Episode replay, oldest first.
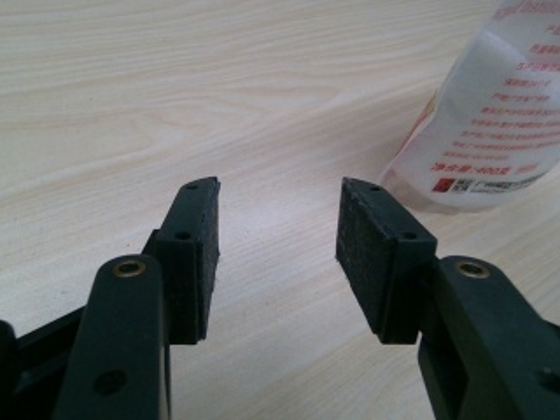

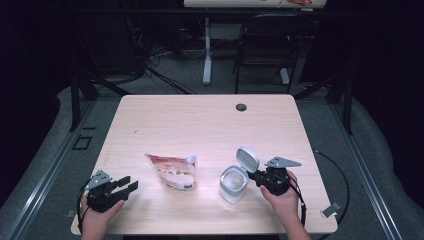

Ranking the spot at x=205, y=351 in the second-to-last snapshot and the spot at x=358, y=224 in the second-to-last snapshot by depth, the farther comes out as the spot at x=205, y=351 in the second-to-last snapshot.
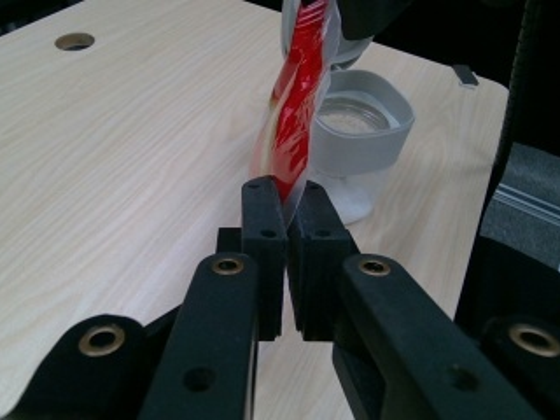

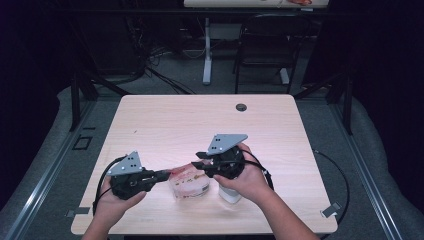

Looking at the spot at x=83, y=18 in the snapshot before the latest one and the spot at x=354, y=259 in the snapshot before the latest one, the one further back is the spot at x=83, y=18 in the snapshot before the latest one.
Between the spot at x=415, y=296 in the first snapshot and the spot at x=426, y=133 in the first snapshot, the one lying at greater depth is the spot at x=426, y=133 in the first snapshot.
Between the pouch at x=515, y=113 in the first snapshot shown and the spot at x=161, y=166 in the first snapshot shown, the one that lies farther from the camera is the spot at x=161, y=166 in the first snapshot shown.
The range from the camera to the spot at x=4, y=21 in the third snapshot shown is 1.045 m.
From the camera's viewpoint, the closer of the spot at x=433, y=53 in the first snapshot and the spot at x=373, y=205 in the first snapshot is the spot at x=373, y=205 in the first snapshot.
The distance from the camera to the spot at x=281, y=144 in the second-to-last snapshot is 0.109 m.
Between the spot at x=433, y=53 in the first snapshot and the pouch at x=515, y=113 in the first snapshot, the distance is 0.191 m.
